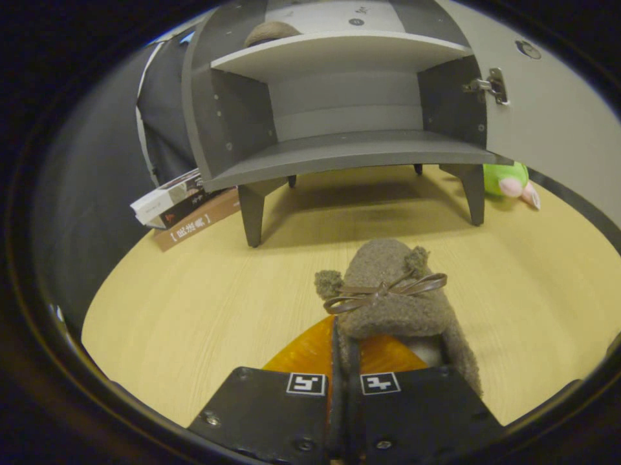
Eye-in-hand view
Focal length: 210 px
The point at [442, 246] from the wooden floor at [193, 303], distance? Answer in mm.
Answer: Around 360 millimetres
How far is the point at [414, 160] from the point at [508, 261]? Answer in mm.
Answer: Around 209 millimetres
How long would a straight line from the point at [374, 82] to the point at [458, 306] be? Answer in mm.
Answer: Around 510 millimetres
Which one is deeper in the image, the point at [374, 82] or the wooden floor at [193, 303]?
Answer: The point at [374, 82]
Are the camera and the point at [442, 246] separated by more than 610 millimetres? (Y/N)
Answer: N
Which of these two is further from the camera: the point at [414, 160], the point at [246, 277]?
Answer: The point at [246, 277]
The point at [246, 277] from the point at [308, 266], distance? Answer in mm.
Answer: Around 89 millimetres
